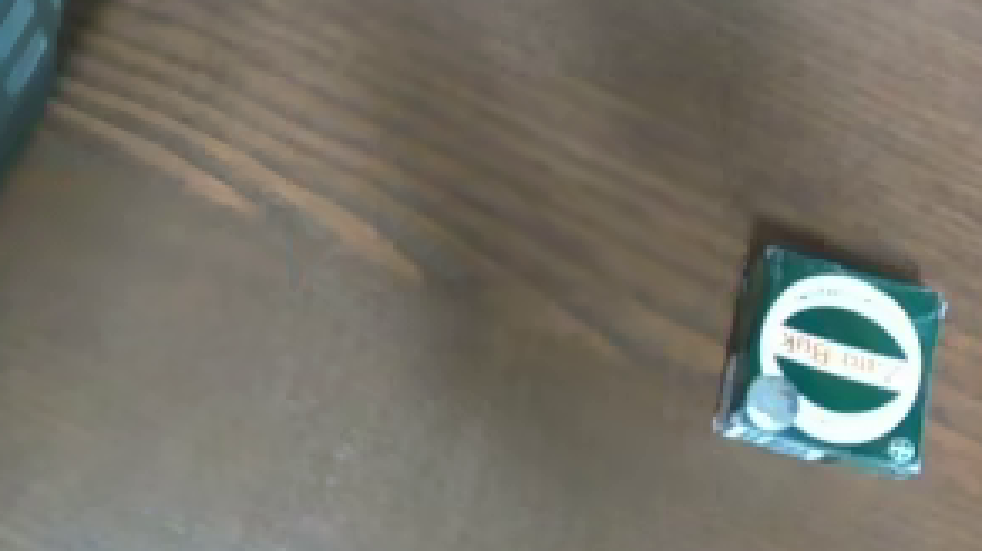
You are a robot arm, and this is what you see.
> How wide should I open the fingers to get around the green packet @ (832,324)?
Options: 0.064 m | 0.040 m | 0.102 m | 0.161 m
0.064 m
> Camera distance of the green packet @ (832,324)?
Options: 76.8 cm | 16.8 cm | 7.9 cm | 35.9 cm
35.9 cm
